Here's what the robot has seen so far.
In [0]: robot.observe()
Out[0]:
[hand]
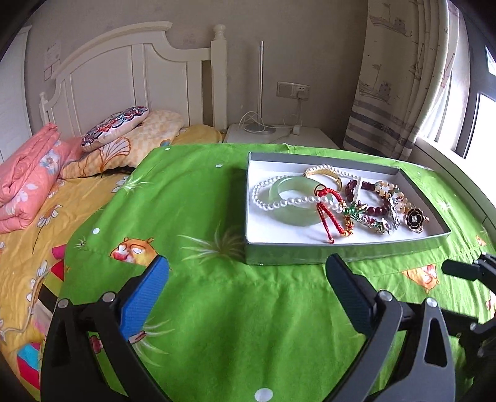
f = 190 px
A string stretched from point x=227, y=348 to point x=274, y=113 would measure 1.040 m.
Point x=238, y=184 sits 0.261 m from the camera.
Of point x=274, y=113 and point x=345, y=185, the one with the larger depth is point x=274, y=113.
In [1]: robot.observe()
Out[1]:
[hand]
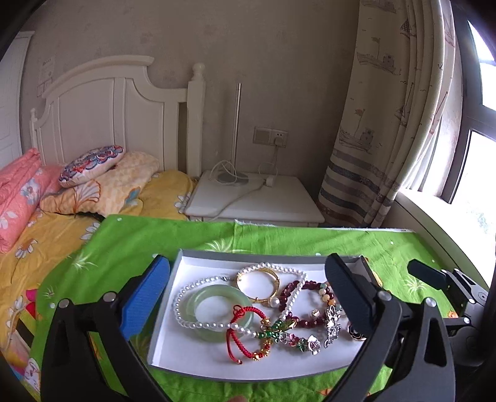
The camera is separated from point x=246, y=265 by 0.266 m.
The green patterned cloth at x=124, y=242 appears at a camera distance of 0.284 m.
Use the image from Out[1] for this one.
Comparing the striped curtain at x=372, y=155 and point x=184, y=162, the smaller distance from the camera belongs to the striped curtain at x=372, y=155.
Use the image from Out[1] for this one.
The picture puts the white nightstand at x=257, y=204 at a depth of 0.737 m.
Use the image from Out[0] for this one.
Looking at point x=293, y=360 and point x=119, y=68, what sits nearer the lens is point x=293, y=360.
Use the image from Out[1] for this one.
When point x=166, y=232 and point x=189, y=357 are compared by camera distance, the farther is point x=166, y=232.
